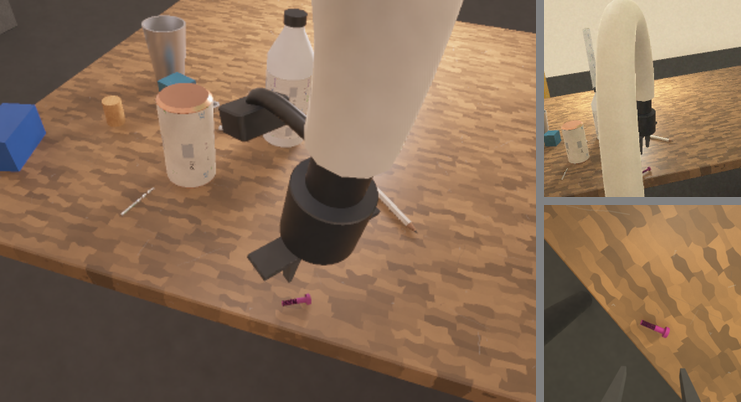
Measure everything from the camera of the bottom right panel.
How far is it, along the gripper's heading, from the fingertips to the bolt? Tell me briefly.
The bolt: 62 millimeters.

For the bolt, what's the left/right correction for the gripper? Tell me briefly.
Probably 2 millimeters right.

